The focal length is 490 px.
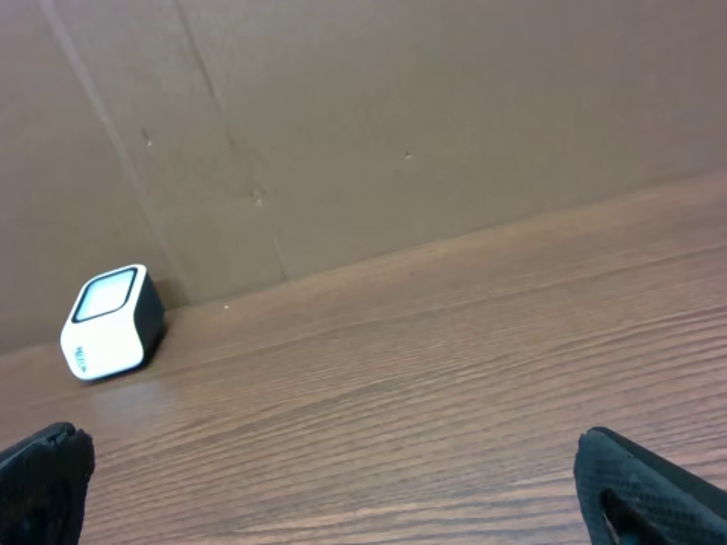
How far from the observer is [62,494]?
0.09 metres

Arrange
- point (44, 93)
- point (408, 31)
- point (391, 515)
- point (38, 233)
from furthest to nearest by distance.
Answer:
point (38, 233)
point (44, 93)
point (408, 31)
point (391, 515)

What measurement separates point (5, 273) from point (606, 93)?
0.82 metres

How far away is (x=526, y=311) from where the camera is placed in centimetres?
44.5

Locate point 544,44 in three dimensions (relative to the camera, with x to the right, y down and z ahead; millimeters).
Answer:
(194, -245, 532)

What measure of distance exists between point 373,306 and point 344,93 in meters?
0.24

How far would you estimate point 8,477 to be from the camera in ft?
0.23

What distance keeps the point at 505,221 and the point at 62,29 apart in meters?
0.56

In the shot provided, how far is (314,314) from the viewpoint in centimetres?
55.4

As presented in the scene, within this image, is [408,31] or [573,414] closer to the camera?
[573,414]

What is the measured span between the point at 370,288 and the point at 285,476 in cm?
26.3

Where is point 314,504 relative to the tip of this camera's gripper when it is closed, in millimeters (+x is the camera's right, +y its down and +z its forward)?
(-28, 118, 226)

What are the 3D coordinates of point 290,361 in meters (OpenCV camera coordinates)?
(-0.073, 0.087, 0.481)

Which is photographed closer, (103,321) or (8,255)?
(103,321)

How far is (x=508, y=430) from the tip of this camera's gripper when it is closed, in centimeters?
26.6

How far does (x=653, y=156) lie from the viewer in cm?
57.9

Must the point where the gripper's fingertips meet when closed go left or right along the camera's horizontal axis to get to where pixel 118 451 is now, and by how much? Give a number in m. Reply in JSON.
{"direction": "left", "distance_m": 0.214}

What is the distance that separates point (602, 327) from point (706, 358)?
73 mm

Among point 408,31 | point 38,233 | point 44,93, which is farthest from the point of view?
point 38,233

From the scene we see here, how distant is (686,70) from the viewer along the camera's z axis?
0.54 meters

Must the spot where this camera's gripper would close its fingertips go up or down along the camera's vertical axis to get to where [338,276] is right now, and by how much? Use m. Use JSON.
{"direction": "up", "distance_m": 0.030}

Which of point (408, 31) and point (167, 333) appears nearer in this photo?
point (408, 31)

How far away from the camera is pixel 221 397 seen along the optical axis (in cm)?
45.8

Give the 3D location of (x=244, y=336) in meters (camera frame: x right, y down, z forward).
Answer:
(-0.135, 0.073, 0.554)

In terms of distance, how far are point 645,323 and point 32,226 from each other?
0.72 meters

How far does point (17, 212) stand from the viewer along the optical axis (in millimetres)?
634

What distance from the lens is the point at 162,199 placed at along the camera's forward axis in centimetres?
61.8
